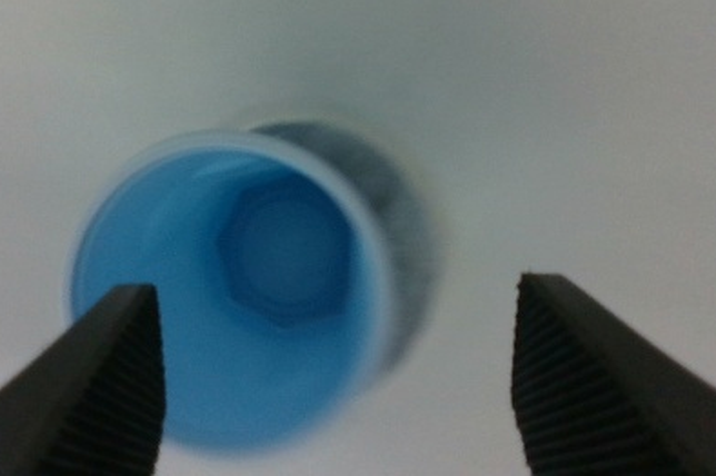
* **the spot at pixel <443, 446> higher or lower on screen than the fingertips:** lower
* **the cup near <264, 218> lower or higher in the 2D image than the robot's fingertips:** higher
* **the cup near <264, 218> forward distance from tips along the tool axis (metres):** 0.126
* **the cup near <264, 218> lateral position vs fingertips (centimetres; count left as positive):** 1.9
